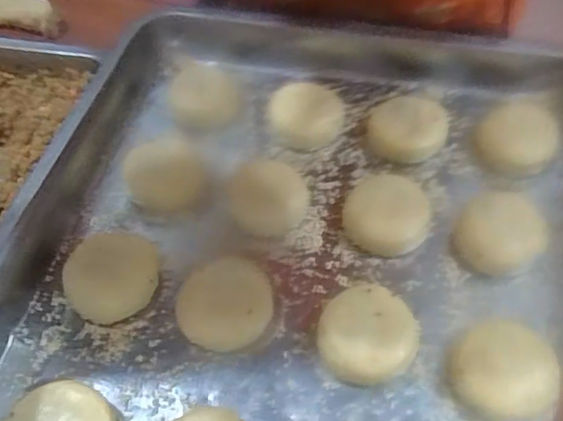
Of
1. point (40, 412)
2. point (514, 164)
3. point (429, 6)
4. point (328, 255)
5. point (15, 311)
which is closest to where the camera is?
point (40, 412)

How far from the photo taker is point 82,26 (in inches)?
27.52

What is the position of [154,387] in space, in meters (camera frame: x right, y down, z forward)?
(-0.076, 0.107, 0.346)

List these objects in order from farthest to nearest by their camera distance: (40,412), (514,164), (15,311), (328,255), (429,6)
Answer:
(429,6)
(514,164)
(328,255)
(15,311)
(40,412)

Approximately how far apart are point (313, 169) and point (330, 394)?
0.585 feet

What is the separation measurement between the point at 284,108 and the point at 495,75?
0.18 m

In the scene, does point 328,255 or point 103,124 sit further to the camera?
point 103,124

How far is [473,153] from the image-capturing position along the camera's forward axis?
17.98 inches

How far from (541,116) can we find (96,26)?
511mm

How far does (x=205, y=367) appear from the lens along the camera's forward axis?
355 mm

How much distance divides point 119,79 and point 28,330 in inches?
8.65

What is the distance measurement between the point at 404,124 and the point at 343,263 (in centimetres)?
12.9

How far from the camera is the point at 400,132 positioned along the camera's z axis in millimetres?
450

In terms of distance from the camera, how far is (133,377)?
0.35 meters

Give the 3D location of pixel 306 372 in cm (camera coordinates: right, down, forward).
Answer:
(1.5, 9.9, 35.3)

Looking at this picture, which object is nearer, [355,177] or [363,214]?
[363,214]

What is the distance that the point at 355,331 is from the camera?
34.2 centimetres

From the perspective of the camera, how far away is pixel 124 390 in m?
0.34

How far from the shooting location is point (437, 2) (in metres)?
0.58

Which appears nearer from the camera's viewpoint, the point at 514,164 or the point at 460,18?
the point at 514,164

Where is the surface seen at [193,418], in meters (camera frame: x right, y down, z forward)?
(-0.049, 0.116, 0.319)

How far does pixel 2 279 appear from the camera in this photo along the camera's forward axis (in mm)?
356

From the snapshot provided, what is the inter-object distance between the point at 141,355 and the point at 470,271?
223 mm
